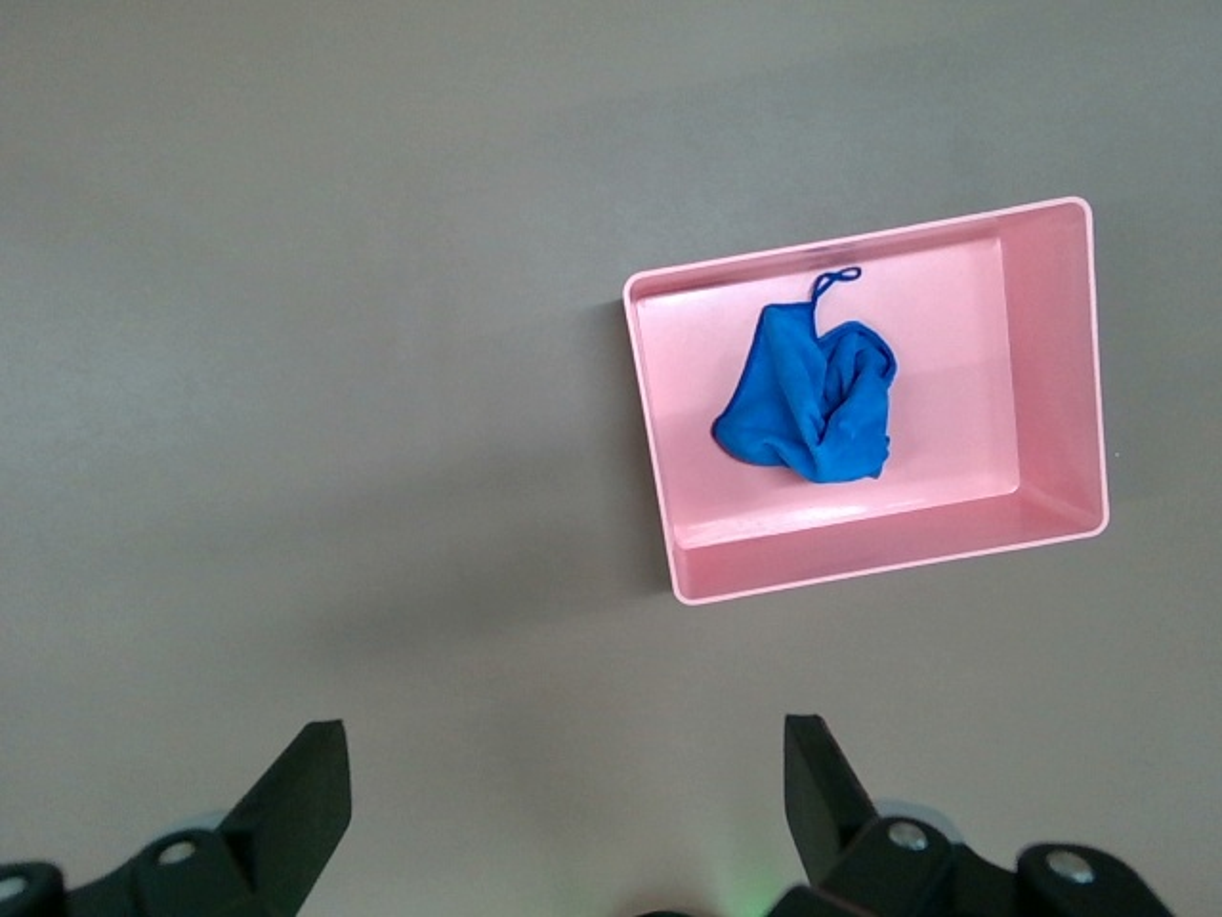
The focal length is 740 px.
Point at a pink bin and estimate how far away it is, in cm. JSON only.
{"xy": [982, 300], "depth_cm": 60.3}
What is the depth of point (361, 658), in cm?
65.7
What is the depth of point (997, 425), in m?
0.622
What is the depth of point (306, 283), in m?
0.597
